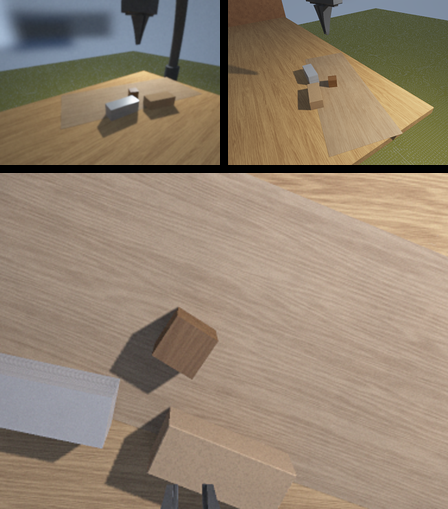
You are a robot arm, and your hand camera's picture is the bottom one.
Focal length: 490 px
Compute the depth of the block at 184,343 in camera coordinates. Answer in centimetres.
33.7 cm

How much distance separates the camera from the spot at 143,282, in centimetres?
35.8 cm

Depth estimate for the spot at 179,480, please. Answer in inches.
14.3 in

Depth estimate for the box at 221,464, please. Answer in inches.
14.2 in

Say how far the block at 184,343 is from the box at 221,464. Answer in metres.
0.097 m

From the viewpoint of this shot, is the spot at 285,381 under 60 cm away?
Yes

